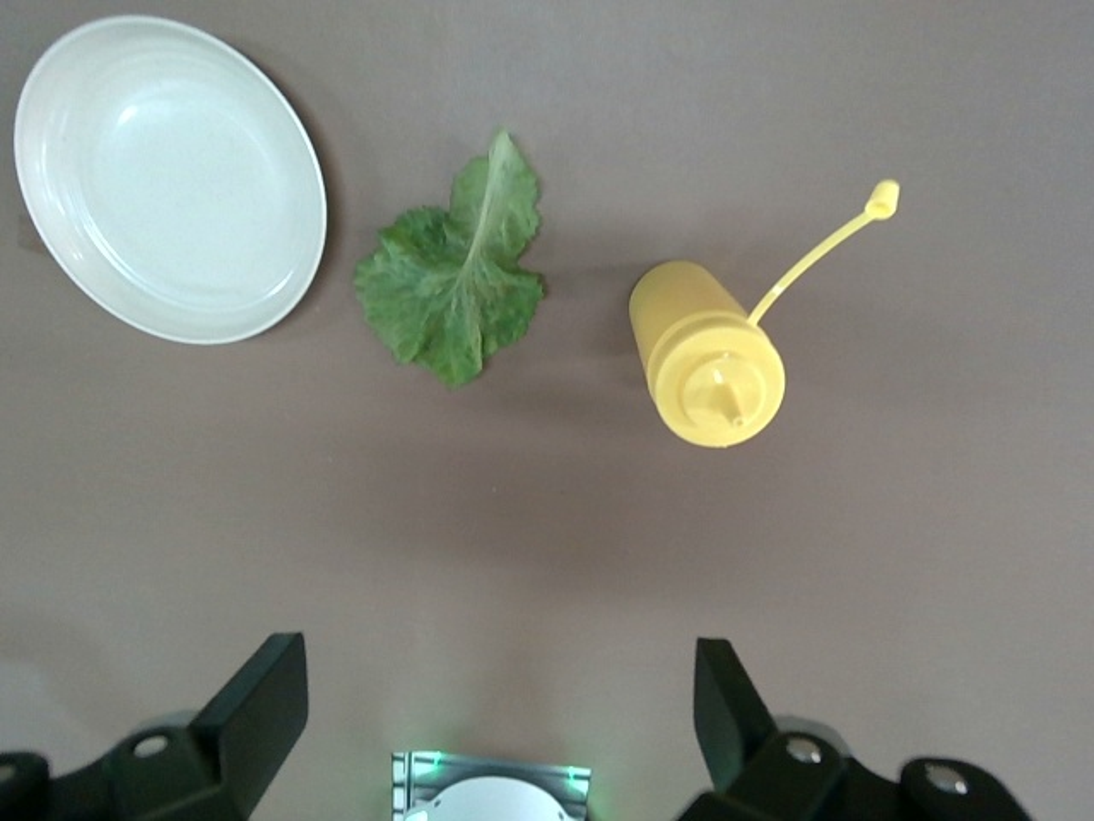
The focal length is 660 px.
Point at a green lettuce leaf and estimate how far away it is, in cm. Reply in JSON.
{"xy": [447, 295], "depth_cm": 45.0}
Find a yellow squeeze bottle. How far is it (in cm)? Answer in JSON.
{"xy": [715, 377], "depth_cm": 30.3}
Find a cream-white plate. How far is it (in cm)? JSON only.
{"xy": [168, 166], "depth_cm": 43.3}
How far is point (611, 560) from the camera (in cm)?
55.1
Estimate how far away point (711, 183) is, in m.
0.431
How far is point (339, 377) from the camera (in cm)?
49.5
